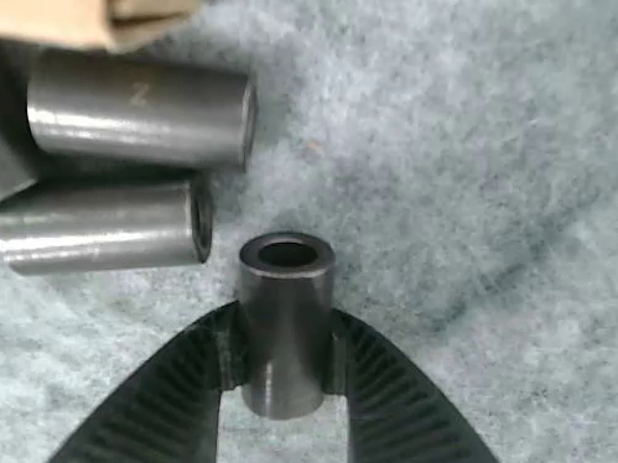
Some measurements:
What's the depth of the spot at pixel column 52, row 378 in this frame?
a: 5.0 in
b: 10.3 in
a
From where this photo was taken, how far away is the dark steel sleeve at column 287, row 306?
a: 6.2 in
b: 4.0 in
b
What's the camera's distance to the spot at pixel column 41, row 167?
a: 0.5 in
b: 3.9 in
c: 1.0 in
d: 2.0 in
b
Find the distance between the spot at pixel column 65, row 291 and the camera.
a: 2.5 in
b: 1.3 in
c: 0.7 in
d: 4.7 in
d
Range to the spot at pixel column 209, row 62?
a: 9.8 in
b: 15.4 in
c: 6.3 in
d: 4.0 in
d
